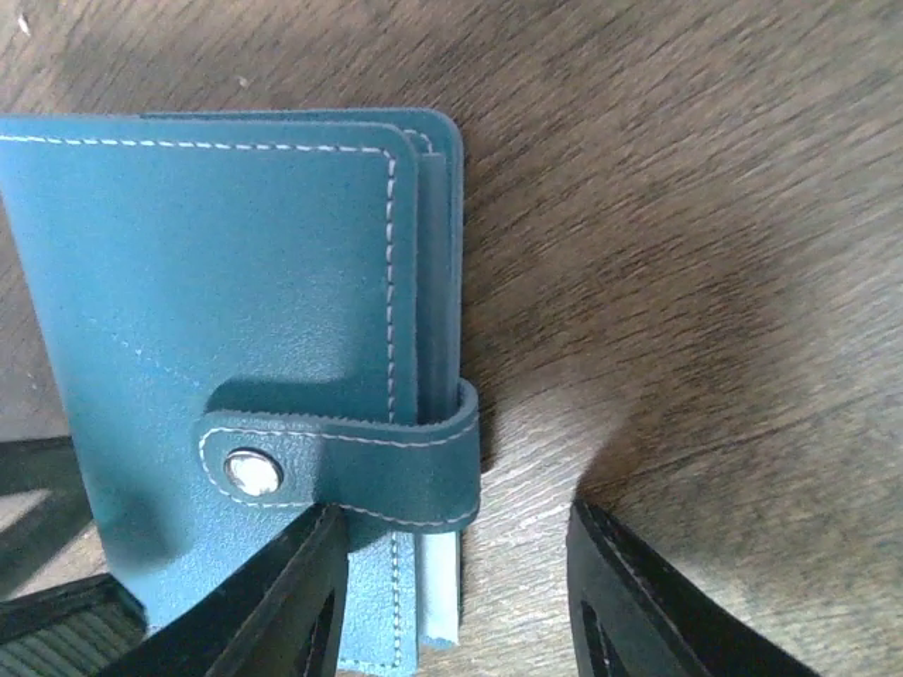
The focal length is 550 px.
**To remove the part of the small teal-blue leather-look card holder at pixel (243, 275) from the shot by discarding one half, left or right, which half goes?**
left

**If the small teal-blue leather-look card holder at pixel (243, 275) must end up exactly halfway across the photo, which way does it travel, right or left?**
right

